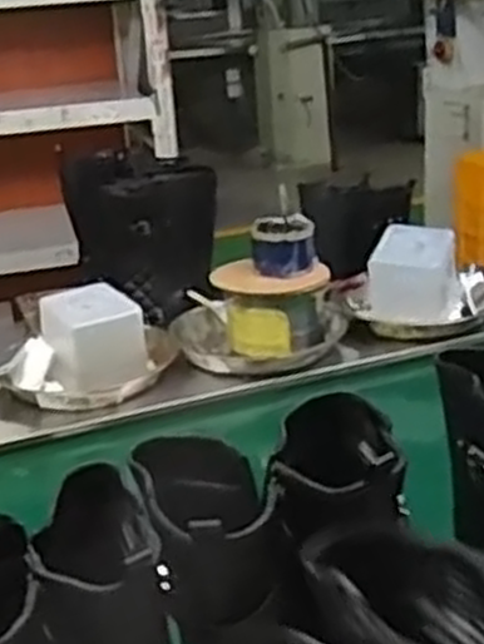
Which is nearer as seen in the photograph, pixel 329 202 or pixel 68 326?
pixel 68 326

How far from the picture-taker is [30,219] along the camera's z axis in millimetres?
2700

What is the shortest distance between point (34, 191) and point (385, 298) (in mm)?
1497

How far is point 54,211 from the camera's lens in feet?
8.899

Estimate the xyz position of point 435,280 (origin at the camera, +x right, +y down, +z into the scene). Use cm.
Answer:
(27.1, -5.9, 138.6)

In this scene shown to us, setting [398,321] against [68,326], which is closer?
[68,326]

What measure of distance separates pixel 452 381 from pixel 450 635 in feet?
1.241

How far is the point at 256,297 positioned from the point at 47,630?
88.2 centimetres

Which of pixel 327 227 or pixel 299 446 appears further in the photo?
pixel 327 227

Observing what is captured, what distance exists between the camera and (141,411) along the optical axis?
1380 mm

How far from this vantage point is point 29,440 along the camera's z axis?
1.304m

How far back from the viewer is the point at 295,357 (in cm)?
136.0

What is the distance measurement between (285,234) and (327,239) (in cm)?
48.7

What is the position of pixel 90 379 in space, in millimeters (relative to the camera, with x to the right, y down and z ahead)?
(-195, 74, 1271)

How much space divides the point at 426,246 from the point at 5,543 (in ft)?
3.176

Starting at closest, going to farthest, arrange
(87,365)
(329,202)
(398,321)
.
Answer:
(87,365)
(398,321)
(329,202)

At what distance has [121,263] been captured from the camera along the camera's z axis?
5.688ft

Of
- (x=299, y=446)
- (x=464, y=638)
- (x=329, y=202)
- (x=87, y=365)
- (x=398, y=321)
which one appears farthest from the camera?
(x=329, y=202)

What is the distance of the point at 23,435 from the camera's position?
1286 mm

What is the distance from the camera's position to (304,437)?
0.600 meters

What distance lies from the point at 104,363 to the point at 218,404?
0.615ft

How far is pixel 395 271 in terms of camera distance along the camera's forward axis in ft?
4.505

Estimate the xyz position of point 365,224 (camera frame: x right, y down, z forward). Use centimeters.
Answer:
(22.2, -17.5, 177.4)
